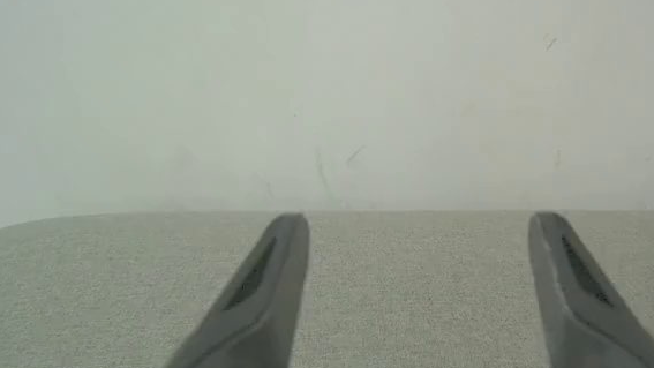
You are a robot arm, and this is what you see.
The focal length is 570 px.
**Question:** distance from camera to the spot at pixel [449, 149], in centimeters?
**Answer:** Around 61.6 cm

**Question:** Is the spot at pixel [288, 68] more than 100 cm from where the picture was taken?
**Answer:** No

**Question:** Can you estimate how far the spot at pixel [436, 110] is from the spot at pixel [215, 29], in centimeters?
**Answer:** Around 23.5 cm

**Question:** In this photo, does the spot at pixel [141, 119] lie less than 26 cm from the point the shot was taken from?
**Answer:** No

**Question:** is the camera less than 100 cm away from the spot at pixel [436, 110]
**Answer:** Yes

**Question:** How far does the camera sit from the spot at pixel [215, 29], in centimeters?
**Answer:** Around 57.9 cm

